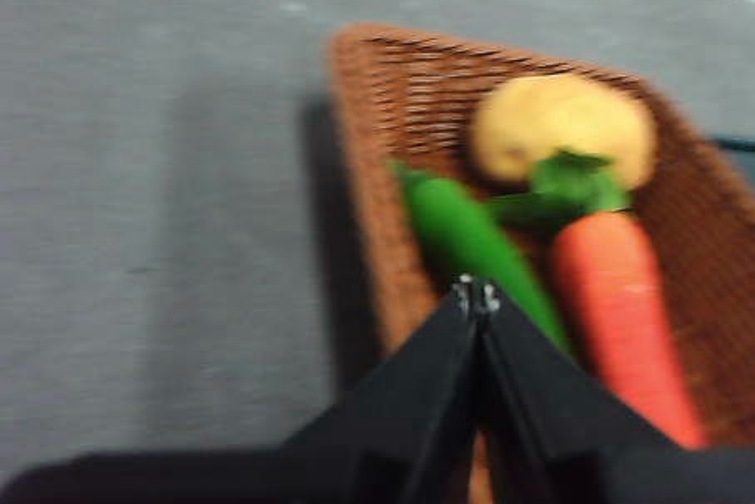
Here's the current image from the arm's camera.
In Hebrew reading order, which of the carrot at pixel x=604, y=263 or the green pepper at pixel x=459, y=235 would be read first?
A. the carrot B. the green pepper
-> A
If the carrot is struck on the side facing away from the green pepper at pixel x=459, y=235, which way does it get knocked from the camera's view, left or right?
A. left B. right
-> A
